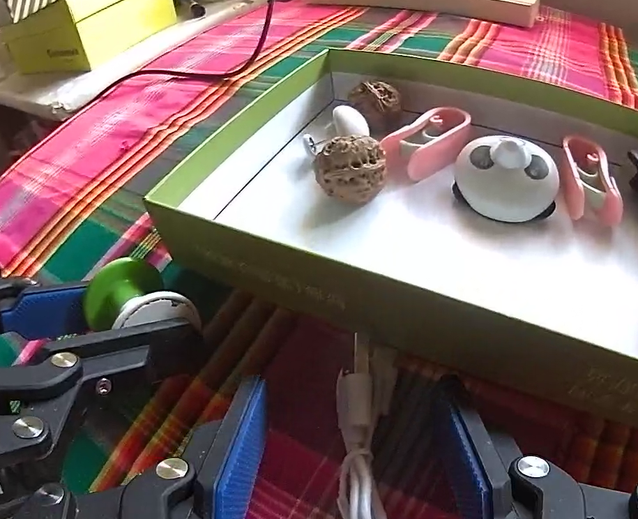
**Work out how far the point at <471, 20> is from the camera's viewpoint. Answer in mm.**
Approx. 341 mm.

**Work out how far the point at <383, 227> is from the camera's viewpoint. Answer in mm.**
Approx. 170 mm.

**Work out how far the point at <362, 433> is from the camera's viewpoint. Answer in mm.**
Approx. 112 mm.

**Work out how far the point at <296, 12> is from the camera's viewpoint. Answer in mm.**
Approx. 413 mm.

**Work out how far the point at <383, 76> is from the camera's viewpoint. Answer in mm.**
Approx. 220 mm.

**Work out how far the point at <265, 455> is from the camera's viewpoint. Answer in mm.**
Approx. 118 mm.

